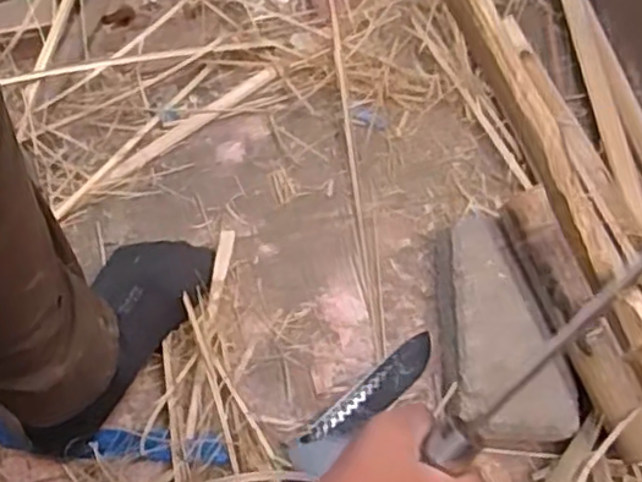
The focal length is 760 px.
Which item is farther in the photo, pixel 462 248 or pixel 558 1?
pixel 558 1

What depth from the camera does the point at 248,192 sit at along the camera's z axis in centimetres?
80.9

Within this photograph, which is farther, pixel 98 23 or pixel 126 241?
pixel 98 23

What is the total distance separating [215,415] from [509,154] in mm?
414

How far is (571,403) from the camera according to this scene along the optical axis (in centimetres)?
70.3

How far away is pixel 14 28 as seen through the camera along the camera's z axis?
0.807 metres

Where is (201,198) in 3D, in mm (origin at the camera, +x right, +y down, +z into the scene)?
(-127, -44, 798)

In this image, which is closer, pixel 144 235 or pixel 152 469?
pixel 152 469

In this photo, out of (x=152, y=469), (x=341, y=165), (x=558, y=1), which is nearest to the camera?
(x=152, y=469)

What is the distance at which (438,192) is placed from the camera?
83.0cm

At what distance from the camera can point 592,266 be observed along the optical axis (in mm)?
354

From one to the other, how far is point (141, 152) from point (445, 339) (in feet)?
1.213

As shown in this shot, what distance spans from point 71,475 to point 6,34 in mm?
472

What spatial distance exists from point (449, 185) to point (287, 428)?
0.312 meters

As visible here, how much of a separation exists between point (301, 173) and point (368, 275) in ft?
0.434

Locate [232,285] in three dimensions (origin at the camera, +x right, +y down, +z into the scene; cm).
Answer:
(-9.0, 4.6, 76.7)

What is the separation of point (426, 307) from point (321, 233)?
0.431 feet

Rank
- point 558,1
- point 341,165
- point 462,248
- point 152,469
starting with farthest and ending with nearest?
point 558,1 > point 341,165 > point 462,248 > point 152,469

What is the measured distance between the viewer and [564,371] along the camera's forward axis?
2.345 ft

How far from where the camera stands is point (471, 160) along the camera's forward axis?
843 mm

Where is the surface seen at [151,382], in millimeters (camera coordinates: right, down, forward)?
(-163, 136, 712)

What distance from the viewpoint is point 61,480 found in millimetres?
673

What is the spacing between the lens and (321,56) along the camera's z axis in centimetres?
85.2
